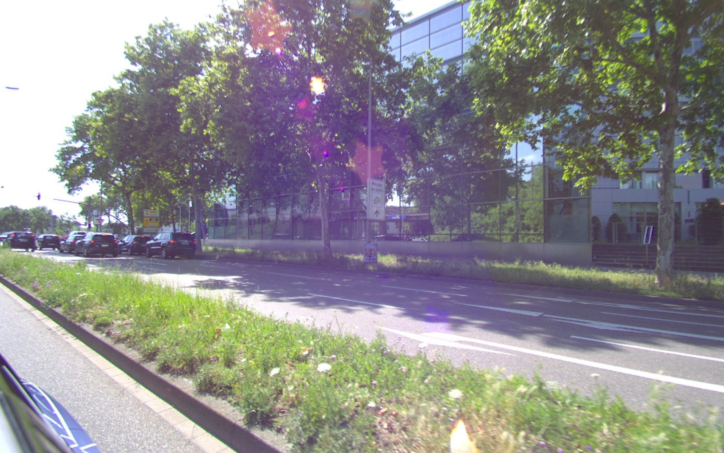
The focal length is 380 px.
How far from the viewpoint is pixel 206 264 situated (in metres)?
21.4

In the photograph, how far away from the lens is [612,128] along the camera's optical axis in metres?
13.9

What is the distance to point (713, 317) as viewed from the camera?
309 inches

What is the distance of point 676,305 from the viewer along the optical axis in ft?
30.6

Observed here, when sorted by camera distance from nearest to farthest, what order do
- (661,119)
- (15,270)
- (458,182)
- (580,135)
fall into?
(661,119) < (15,270) < (580,135) < (458,182)

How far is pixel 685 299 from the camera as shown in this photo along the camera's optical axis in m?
9.54

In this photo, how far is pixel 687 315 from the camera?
25.8 ft

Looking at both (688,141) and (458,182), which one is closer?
(688,141)

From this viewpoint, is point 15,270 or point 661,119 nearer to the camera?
point 661,119

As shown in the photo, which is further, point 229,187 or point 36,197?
point 36,197

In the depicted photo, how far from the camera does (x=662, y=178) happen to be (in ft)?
36.9

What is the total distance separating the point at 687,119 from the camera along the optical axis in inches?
487

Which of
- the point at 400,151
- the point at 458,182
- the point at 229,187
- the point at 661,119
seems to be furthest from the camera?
the point at 229,187

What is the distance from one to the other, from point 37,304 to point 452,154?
29431mm

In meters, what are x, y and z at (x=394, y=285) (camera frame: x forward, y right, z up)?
(12.52, 1.06, -1.89)

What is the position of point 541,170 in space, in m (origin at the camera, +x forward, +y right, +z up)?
(22.14, 10.47, 3.15)

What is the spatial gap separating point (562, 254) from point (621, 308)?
1355 centimetres

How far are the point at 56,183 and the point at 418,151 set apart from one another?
3804cm

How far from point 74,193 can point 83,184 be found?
3.70 m

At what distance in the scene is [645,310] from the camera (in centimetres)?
855

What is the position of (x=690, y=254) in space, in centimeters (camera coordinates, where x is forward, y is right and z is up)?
(1849, 1587, -130)

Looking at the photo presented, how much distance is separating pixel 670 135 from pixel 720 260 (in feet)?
33.9

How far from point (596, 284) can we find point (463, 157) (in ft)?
66.7
